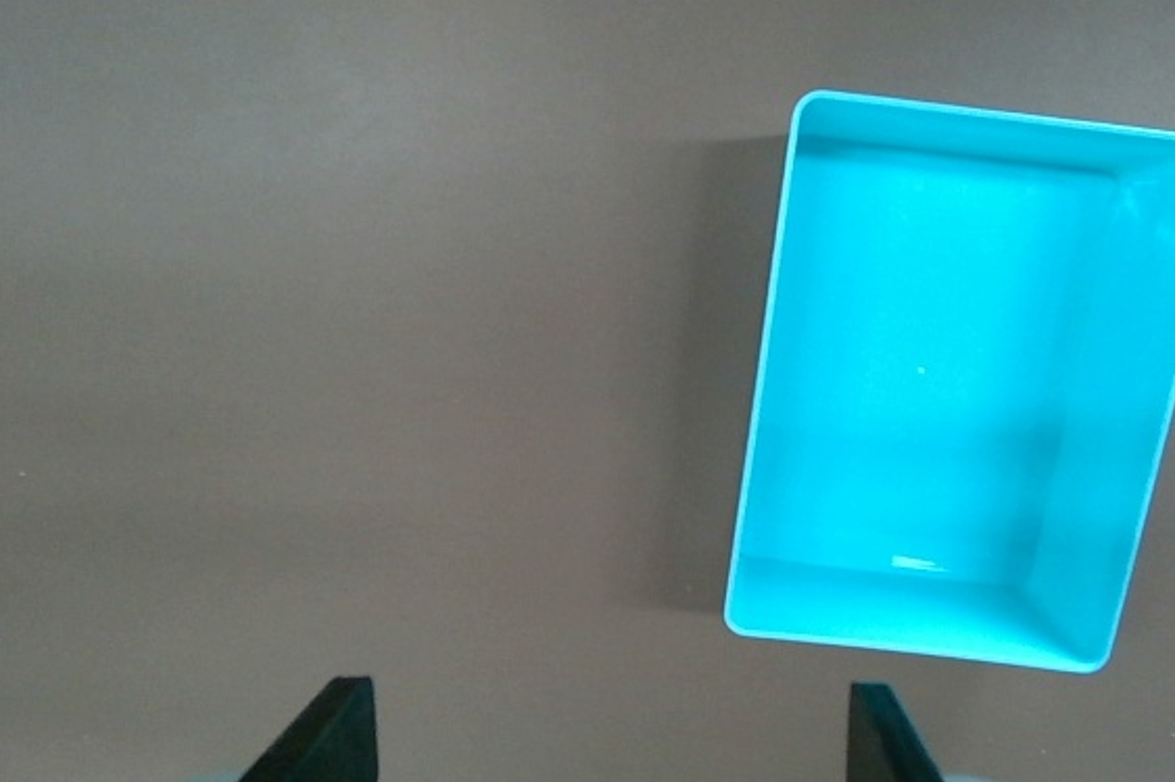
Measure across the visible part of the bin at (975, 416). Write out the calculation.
True size ≈ 25.1 cm
Opposite edges: (760, 356), (1173, 413)
Apparent size = √((1173 − 760)² + (413 − 356)²) = 417 px
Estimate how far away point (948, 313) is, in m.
0.550
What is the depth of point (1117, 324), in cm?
51.0
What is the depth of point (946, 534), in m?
0.584
